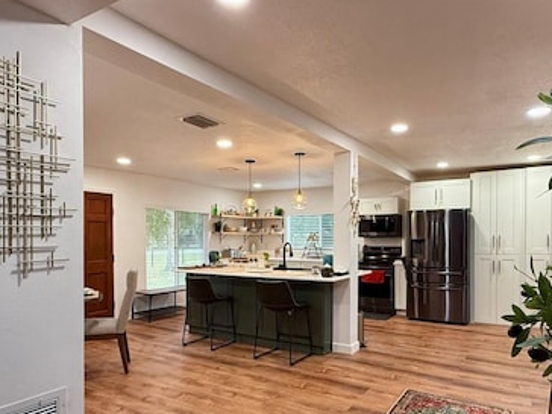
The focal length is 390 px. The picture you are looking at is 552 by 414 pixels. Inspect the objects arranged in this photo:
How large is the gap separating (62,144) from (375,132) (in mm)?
3324

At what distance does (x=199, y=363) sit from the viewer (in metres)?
4.19

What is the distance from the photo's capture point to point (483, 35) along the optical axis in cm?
234

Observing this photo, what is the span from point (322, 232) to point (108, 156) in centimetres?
467

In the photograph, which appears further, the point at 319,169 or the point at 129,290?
the point at 319,169

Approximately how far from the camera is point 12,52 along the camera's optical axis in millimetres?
1727

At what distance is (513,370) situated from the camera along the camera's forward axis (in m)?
3.80

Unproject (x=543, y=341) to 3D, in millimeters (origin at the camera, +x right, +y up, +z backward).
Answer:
(529, -269, -735)

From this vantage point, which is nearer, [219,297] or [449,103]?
[449,103]

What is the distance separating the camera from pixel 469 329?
219 inches

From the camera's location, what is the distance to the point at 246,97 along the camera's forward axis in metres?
3.04

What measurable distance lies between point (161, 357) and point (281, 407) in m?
1.98

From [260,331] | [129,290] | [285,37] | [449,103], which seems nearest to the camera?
[285,37]

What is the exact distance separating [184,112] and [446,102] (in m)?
2.32

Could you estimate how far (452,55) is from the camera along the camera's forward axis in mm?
2579

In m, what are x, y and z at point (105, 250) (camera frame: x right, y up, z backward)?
(-2.84, -0.78, -6.67)

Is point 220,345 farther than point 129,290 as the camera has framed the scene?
Yes

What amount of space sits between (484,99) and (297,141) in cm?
207

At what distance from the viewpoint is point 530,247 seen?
18.6 feet

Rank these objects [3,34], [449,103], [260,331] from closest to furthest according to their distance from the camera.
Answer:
[3,34] → [449,103] → [260,331]

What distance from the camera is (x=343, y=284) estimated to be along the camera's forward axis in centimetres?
448

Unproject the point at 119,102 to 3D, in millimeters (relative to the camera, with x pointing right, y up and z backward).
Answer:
(-1336, 869, -3557)

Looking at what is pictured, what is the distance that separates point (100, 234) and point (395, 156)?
4869mm
